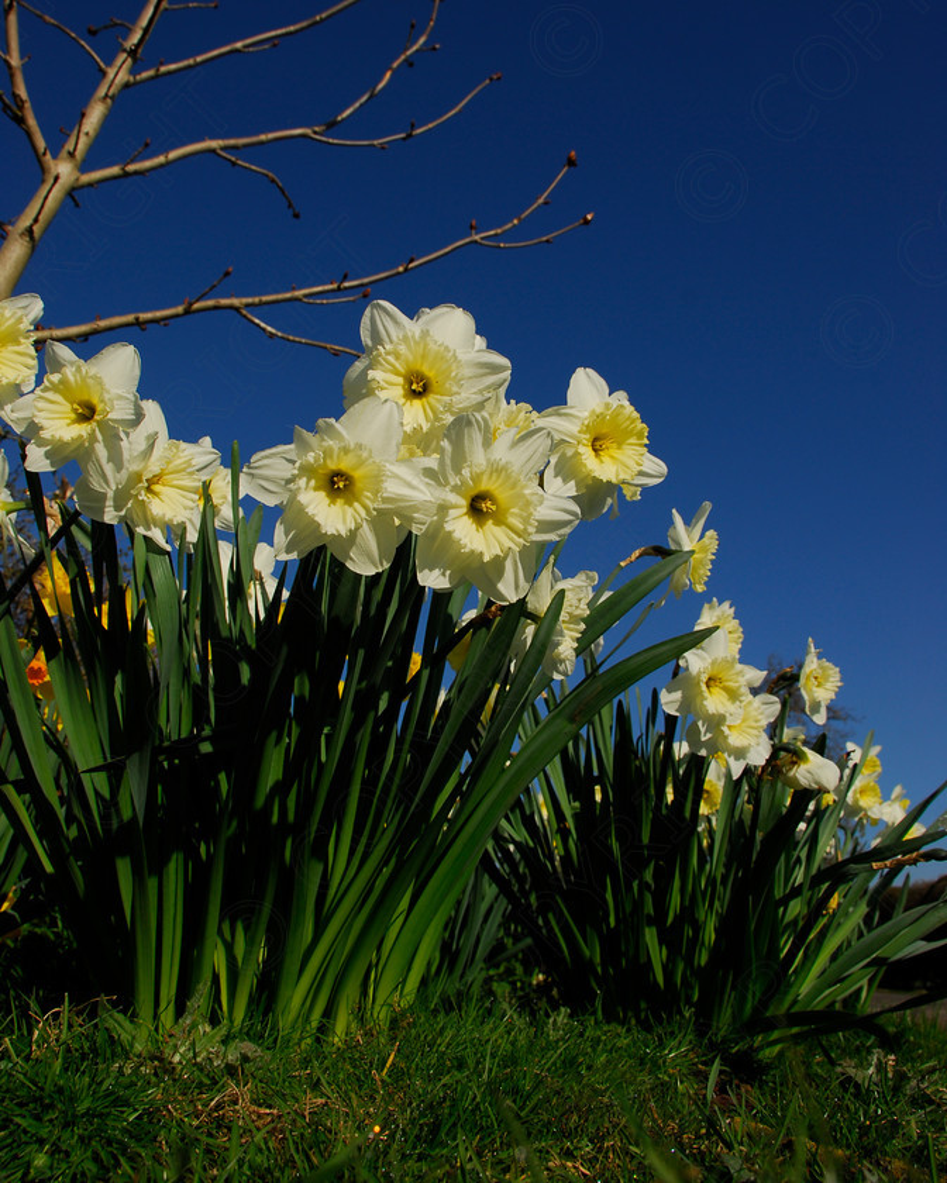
Between the white daffodil located at (344,487) and the bare tree branch located at (319,288), the one closer to the camera is the white daffodil.
Width-wise, the white daffodil located at (344,487) comes in at 9.2 centimeters.
